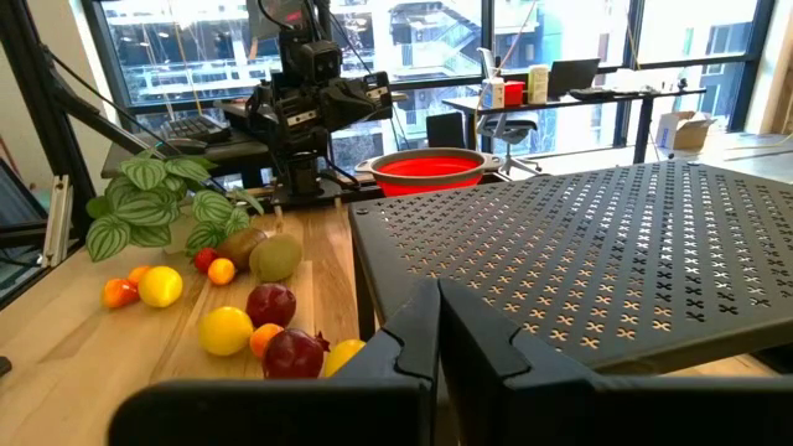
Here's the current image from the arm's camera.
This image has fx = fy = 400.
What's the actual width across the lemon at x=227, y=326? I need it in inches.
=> 1.8 inches, roughly.
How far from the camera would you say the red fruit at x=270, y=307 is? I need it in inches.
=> About 15.6 inches.
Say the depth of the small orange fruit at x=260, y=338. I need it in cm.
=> 35.7 centimeters.
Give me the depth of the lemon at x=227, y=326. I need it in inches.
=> About 14.4 inches from the camera.
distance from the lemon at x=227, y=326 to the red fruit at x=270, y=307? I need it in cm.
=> My estimate is 4.5 centimeters.
